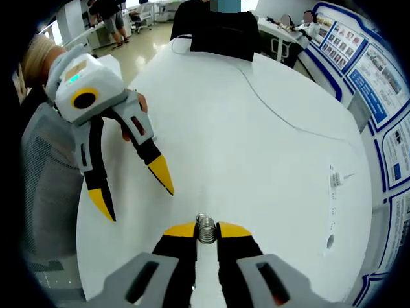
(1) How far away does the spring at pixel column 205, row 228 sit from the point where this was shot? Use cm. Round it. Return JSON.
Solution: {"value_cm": 10}
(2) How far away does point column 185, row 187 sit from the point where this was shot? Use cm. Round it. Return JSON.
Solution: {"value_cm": 21}
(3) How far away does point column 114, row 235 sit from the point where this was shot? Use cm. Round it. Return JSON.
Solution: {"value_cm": 16}
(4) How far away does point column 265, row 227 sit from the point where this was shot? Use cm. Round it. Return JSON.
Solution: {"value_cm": 20}
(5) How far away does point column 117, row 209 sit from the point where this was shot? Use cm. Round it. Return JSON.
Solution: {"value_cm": 18}
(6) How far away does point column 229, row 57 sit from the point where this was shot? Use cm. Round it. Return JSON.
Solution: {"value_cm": 39}
